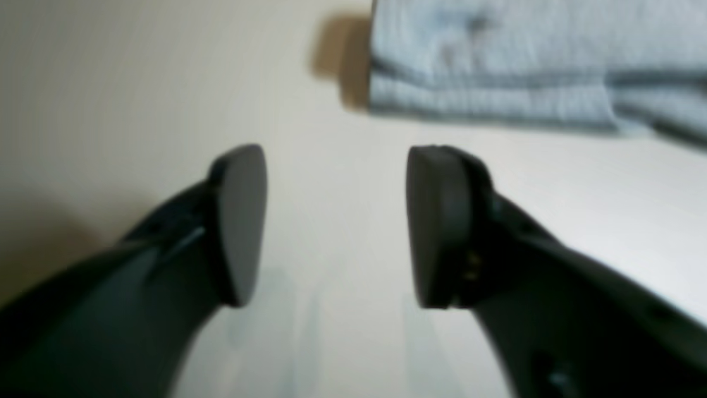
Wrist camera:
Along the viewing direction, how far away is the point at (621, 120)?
Around 23.5 centimeters.

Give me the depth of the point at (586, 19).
Around 25.2 centimeters.

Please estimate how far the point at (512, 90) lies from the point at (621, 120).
Around 7.0 centimeters.

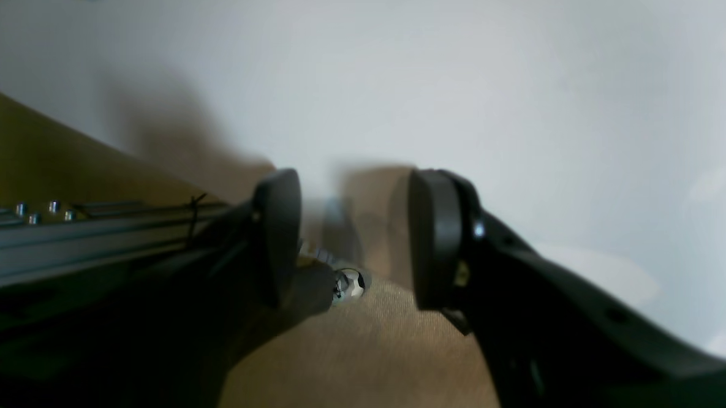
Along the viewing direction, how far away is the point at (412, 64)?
Around 12.8 centimeters.

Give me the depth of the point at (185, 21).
Around 17.3 centimeters.

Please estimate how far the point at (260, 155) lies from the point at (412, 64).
Around 8.2 centimeters.

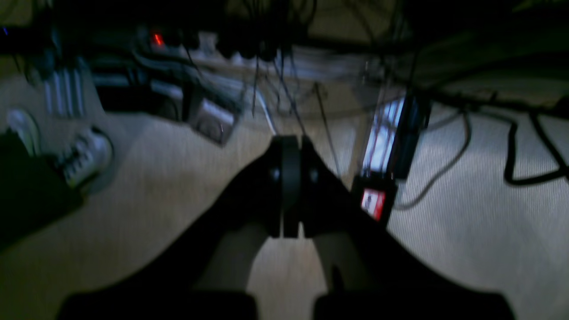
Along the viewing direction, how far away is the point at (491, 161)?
Around 30.3 centimeters.

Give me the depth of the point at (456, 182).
Around 31.6 centimeters.

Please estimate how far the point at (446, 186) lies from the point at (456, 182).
Around 1.3 centimeters.

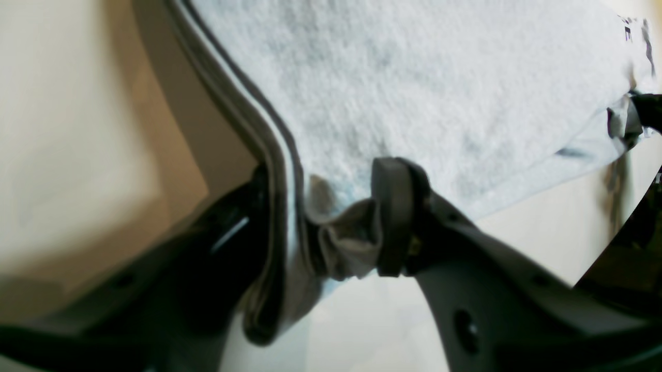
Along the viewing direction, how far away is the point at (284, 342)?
Around 12.3 centimeters.

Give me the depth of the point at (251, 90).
Around 10.5 centimeters.

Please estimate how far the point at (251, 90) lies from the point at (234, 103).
Around 0.8 centimeters.

